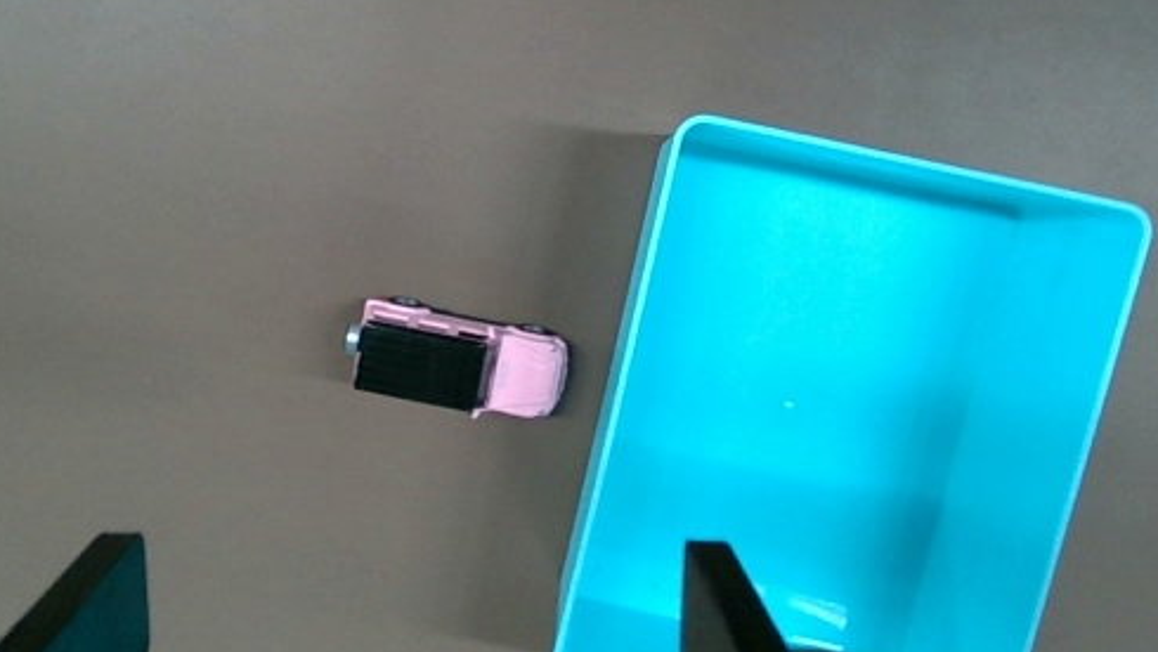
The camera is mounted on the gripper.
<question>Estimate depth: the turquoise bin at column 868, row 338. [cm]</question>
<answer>The camera sees the turquoise bin at column 868, row 338 at a depth of 54.5 centimetres.</answer>
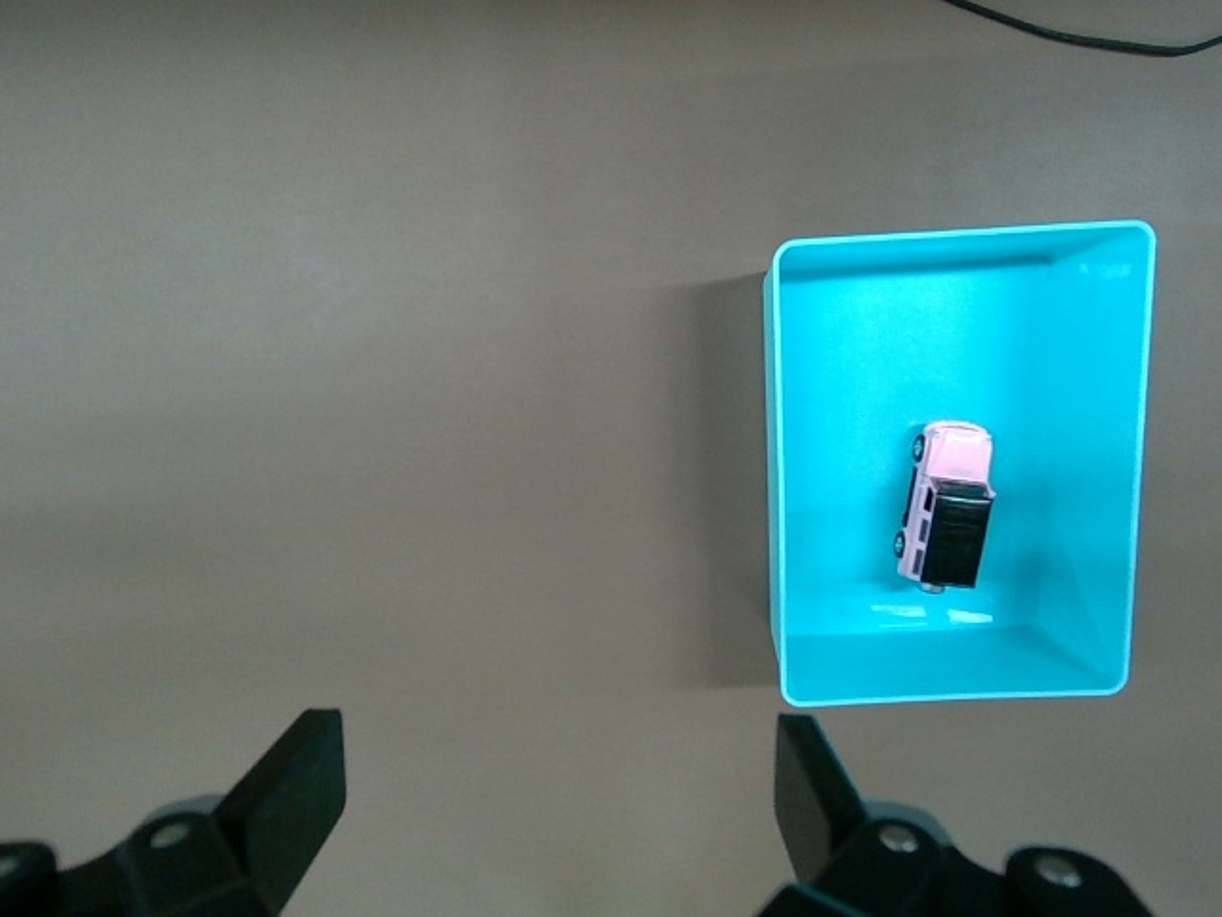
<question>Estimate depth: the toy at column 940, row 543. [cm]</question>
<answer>The camera sees the toy at column 940, row 543 at a depth of 54.9 centimetres.</answer>
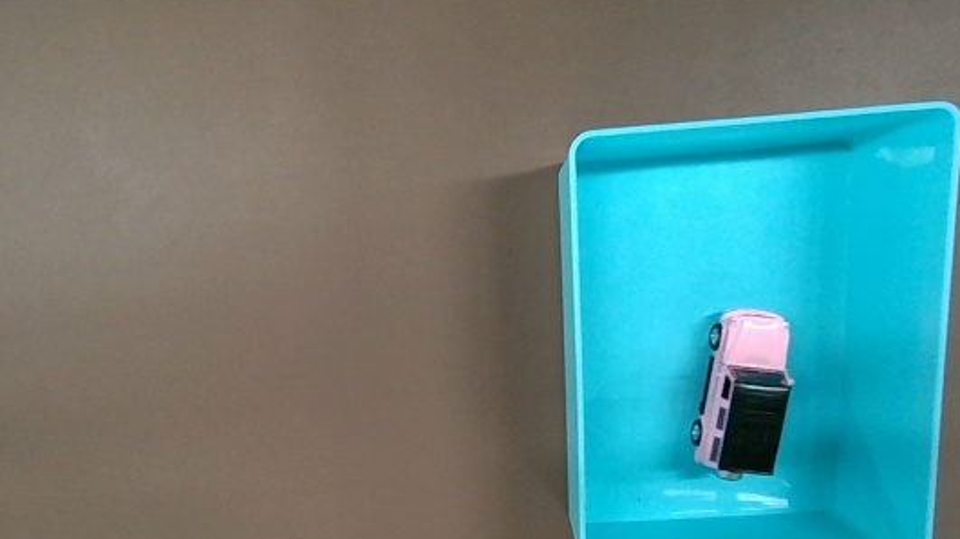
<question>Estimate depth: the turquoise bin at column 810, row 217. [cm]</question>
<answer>The camera sees the turquoise bin at column 810, row 217 at a depth of 52.4 centimetres.</answer>
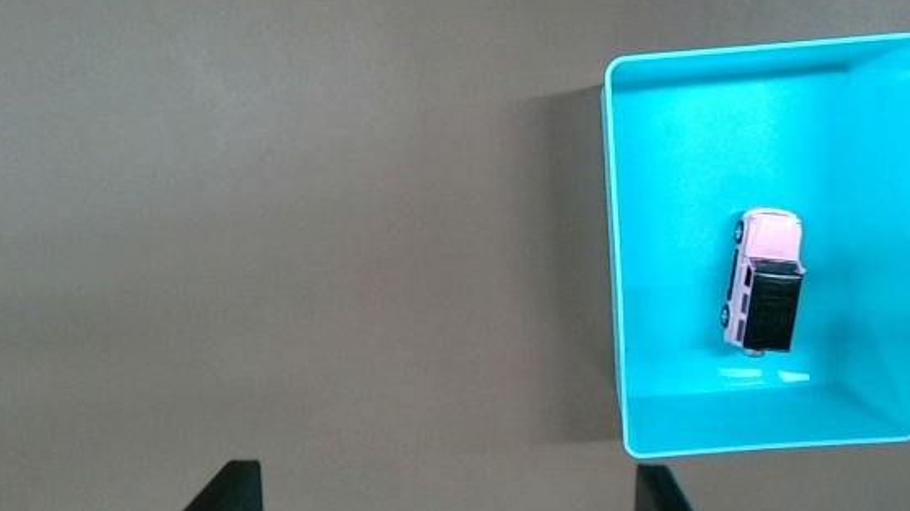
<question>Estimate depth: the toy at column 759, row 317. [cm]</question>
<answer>The camera sees the toy at column 759, row 317 at a depth of 55.1 centimetres.</answer>
